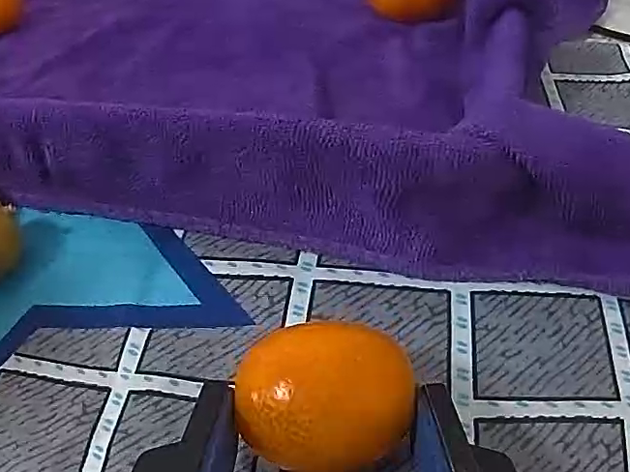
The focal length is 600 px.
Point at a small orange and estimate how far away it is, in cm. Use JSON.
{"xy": [325, 398], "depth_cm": 10.4}
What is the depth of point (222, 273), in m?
0.167
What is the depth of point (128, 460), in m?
0.128
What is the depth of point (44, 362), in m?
0.148
